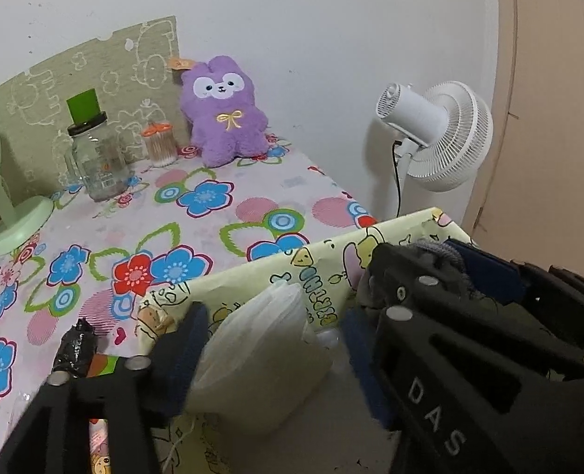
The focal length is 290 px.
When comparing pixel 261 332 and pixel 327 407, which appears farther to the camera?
pixel 327 407

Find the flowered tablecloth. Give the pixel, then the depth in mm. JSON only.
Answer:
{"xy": [188, 198], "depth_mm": 391}

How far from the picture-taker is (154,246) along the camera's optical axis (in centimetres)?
31.5

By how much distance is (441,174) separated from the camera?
562 mm

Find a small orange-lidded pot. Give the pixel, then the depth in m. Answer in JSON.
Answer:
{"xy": [160, 144], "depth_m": 0.460}

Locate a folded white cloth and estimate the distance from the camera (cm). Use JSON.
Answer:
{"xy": [267, 347], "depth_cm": 13.1}

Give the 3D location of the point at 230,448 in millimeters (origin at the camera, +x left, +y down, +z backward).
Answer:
(37, 137, -146)

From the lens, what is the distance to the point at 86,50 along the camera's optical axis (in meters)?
0.35

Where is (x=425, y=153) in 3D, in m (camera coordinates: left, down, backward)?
(-0.318, -0.194, -0.607)

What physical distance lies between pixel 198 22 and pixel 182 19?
0.110ft

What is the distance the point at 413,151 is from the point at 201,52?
0.51 m

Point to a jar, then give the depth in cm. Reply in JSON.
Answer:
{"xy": [97, 160], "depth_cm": 36.6}

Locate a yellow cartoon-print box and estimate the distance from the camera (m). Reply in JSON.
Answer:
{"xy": [318, 263], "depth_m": 0.162}

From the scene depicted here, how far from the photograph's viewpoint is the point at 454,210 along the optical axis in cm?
112.0

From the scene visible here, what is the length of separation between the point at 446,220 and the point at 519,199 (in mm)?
1011

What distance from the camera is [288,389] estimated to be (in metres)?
0.15

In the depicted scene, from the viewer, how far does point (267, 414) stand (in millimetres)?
145

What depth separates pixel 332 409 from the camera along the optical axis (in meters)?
0.17

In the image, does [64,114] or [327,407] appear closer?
[327,407]

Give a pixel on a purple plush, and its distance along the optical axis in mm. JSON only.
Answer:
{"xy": [227, 111], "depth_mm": 435}

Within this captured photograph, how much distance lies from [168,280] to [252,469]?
0.659 ft

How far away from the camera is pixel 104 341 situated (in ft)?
0.70

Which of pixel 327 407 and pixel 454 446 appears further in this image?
pixel 327 407
